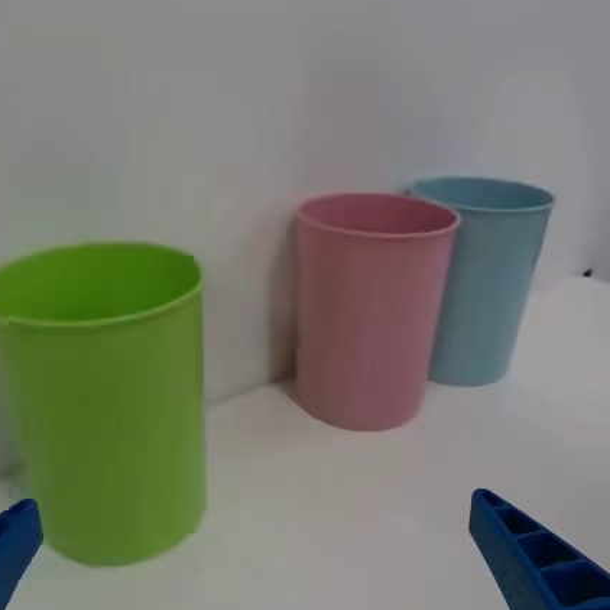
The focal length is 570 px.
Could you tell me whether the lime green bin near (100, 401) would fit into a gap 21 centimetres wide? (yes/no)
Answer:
Yes.
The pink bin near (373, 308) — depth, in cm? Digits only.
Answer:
54.9
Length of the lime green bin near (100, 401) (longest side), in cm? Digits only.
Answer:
26.2
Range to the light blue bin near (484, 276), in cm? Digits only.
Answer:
62.4
